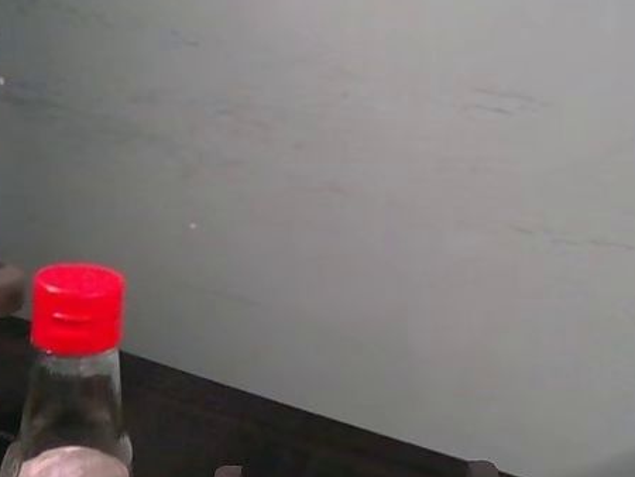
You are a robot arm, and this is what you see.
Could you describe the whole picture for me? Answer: A clear bottle with a bright red cap stands in the lower left corner, partly cut off by the bottom of the frame. Behind it is a large, pale grey surface marked with faint dark scuffs. A dark area runs along the bottom, sloping down toward the right.
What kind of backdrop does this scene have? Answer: There is a plain grey, scuffed wall-like surface with a dark area along its lower edge.
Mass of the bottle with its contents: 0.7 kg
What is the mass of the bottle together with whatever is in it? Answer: The bottle and its contents have a mass of 0.7 kg.
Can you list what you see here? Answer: A clear bottle with a red cap, a scuffed grey surface, a dark area below it, and small brownish-grey bits at the edges.
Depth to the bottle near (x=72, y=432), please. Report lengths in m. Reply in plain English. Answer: Measured from the camera, the bottle near (x=72, y=432) is 0.190 m away.
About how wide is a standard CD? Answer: About 12 centimetres.
